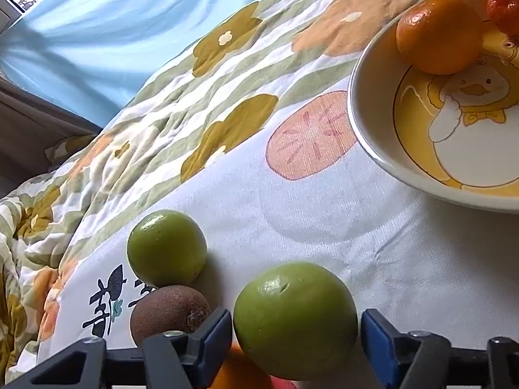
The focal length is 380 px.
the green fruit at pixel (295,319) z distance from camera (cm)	12.5
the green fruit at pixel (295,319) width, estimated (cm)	4.5
